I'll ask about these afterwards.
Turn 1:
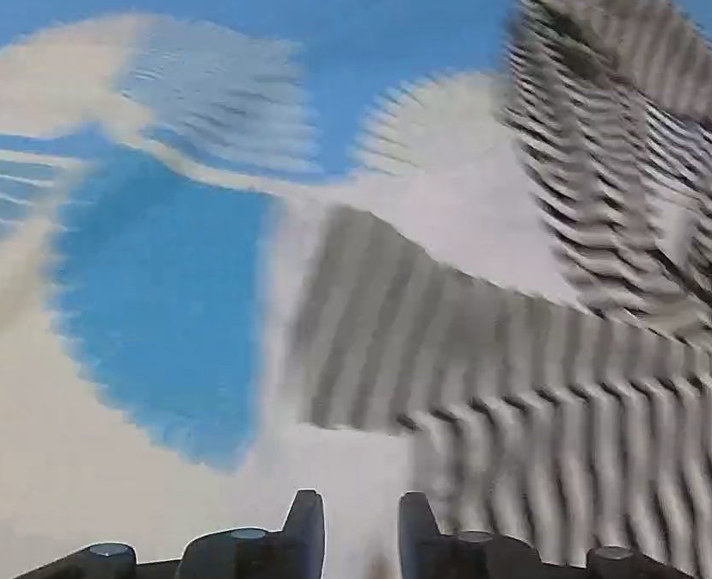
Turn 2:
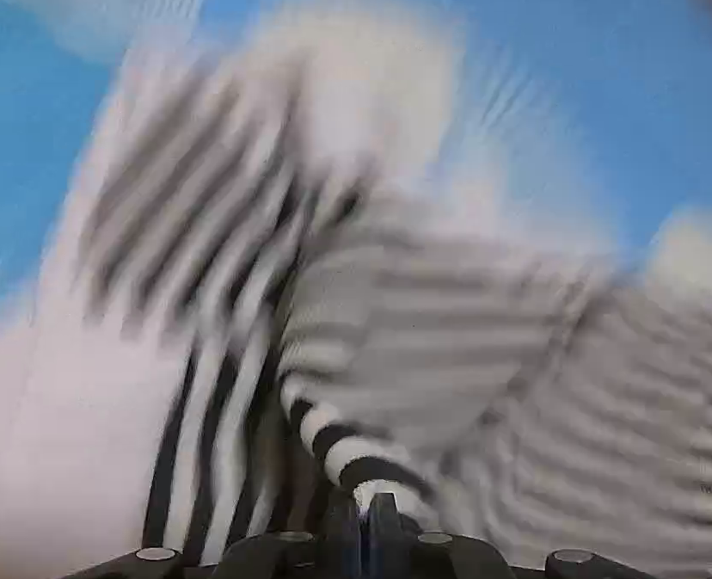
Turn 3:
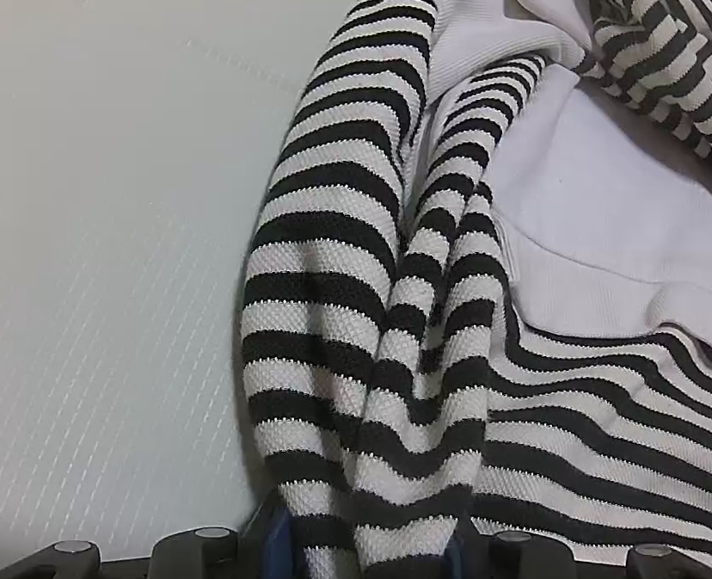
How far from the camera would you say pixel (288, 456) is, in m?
I'd estimate 0.146 m.
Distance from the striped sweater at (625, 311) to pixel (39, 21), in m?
About 0.245 m apart.
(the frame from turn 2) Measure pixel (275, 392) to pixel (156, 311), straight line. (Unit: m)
Roughly 0.056 m in a straight line.
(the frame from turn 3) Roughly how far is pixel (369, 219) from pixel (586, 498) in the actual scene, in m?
Straight line: 0.112 m.
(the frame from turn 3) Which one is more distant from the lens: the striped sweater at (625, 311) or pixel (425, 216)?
That's the striped sweater at (625, 311).
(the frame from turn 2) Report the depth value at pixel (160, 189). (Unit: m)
That's 0.255 m.
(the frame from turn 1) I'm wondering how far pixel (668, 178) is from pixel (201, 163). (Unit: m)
Around 0.293 m, point to point.
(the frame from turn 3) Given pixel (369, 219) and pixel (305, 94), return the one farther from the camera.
Pixel (305, 94) is more distant.
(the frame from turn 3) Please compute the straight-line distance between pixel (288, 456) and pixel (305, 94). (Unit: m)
My estimate is 0.130 m.
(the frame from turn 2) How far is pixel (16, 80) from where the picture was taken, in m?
That's 0.248 m.
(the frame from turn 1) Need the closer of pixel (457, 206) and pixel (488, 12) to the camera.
Pixel (457, 206), by the look of it.
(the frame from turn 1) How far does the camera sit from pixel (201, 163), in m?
Maybe 0.340 m.
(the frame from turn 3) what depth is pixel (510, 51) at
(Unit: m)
The depth is 0.255 m.
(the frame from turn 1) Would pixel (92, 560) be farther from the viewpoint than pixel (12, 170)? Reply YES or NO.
NO
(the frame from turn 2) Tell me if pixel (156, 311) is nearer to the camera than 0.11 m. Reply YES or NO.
NO
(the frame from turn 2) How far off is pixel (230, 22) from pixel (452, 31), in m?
Approximately 0.165 m.
